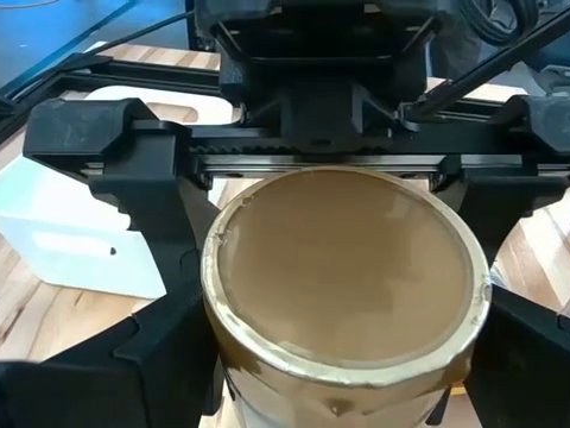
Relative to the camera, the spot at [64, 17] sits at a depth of three thousand three hundred sixty-nine millimetres.
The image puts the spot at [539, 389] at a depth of sixty-four millimetres.
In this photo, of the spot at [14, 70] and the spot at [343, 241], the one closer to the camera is the spot at [343, 241].
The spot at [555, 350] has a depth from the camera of sixty-one millimetres.
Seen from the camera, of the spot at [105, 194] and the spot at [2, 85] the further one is the spot at [2, 85].
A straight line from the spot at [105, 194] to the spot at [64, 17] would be four thousand one hundred millimetres long.
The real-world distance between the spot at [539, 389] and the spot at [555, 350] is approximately nine millimetres.
